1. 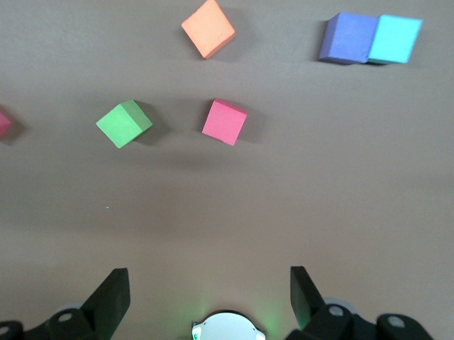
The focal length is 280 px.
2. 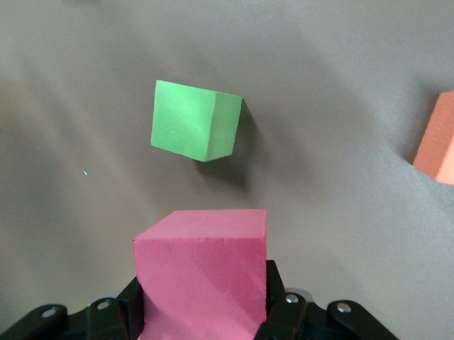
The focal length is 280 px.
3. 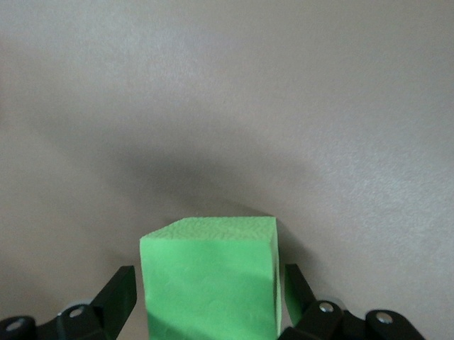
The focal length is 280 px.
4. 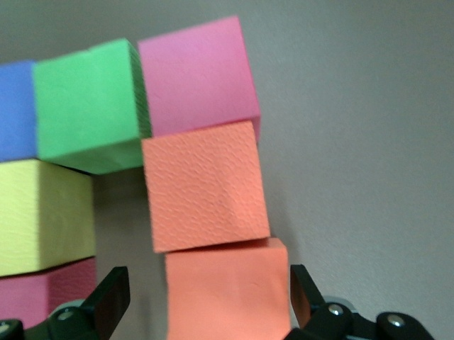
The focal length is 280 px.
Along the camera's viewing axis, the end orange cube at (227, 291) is 127 millimetres out.
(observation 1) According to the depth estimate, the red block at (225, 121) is 466 millimetres from the camera.
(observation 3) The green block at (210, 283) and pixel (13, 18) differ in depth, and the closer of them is the green block at (210, 283).
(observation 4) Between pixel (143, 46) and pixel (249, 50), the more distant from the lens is pixel (249, 50).
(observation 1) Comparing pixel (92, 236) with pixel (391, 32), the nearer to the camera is pixel (391, 32).
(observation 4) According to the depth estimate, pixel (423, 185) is 185 millimetres from the camera.
